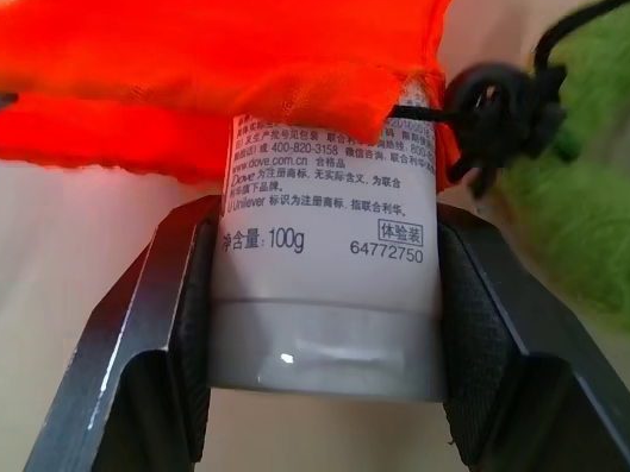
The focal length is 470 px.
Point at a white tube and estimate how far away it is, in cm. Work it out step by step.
Position in the image: (326, 272)
Edge pixels: (326, 392), (333, 133)
Size in pixels = √((333 − 326)² + (392 − 133)²) = 259 px
Actual size ≈ 3.9 cm
Distance = focal length × actual size / size in pixels = 470 × 3.9 / 259 = 7.1 cm
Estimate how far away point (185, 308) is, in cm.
6.5
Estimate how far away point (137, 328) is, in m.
0.061
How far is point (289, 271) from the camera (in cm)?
7.0
